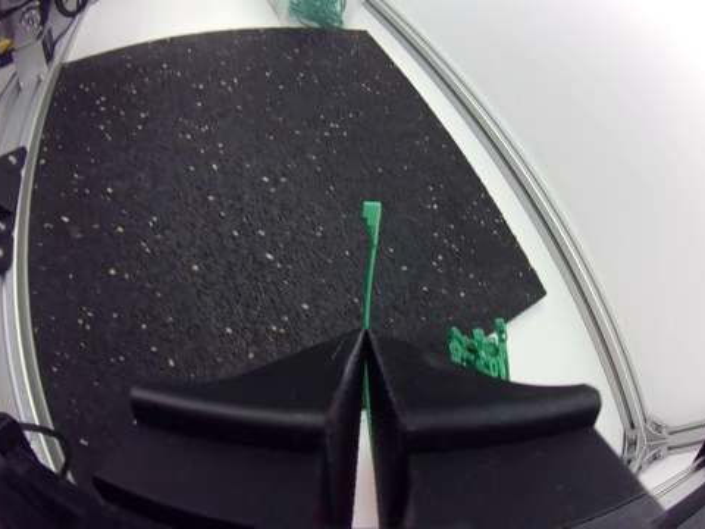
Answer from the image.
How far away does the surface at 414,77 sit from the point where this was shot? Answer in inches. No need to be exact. 22 inches.
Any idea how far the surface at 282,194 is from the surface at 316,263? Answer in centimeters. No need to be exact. 9 centimeters.
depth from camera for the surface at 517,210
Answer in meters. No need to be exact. 0.49 meters.
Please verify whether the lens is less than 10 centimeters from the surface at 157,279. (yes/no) No.
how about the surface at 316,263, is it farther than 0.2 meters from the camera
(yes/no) Yes.
